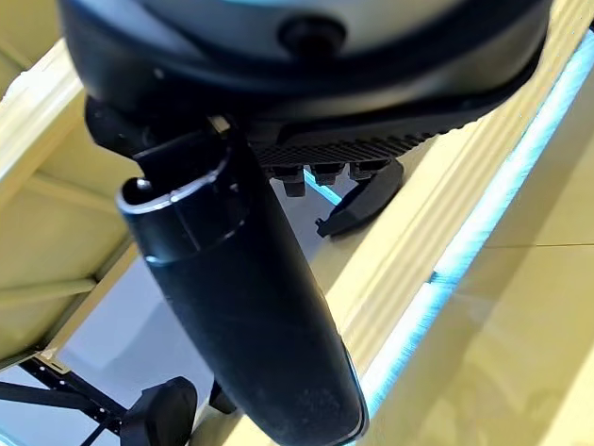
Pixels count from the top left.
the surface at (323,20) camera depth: 4.2 cm
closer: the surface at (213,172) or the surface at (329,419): the surface at (213,172)
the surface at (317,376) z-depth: 6.5 cm
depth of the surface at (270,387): 6.3 cm
